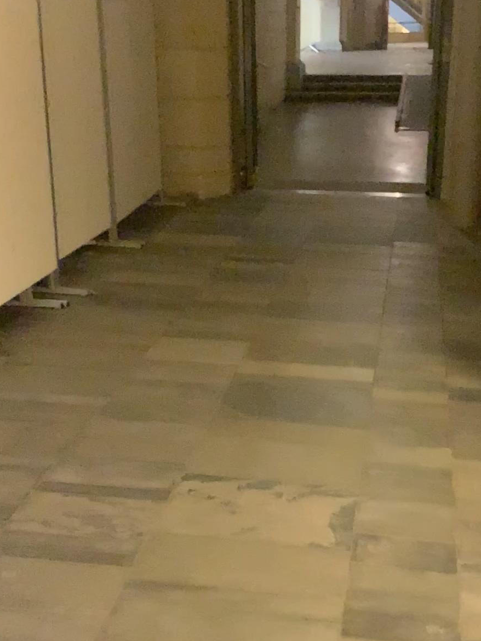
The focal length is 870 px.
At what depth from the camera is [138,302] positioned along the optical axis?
15.2ft

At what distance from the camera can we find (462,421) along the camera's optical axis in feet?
10.9

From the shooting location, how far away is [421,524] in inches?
105

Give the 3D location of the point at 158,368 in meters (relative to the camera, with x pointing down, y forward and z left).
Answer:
(0.21, 3.82, 0.36)

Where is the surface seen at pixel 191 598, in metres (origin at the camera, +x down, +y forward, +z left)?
(0.73, 2.36, 0.13)

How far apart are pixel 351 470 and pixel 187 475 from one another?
56 centimetres

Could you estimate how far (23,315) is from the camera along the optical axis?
4468 mm

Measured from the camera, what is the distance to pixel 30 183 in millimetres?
4507

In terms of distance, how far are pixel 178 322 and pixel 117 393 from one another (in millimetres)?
830

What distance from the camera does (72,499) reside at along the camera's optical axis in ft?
9.29

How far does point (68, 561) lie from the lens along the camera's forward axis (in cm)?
253

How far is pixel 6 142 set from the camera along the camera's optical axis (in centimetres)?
419

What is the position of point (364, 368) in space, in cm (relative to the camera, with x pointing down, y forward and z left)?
(21, 379, -54)

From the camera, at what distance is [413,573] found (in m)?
2.44
